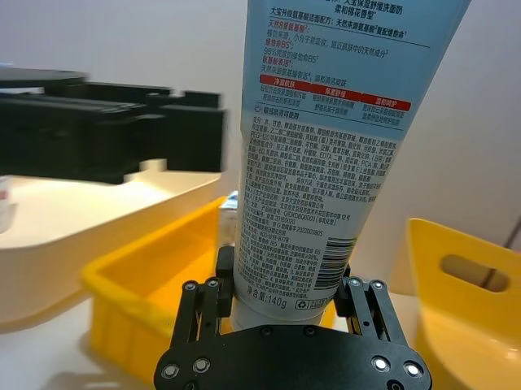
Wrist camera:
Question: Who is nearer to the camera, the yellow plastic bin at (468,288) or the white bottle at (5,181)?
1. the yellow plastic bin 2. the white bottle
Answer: 2.

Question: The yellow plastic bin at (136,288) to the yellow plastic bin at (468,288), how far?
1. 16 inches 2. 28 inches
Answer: 1.

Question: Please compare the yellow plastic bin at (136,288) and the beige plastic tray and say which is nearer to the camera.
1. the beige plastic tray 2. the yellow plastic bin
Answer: 2.

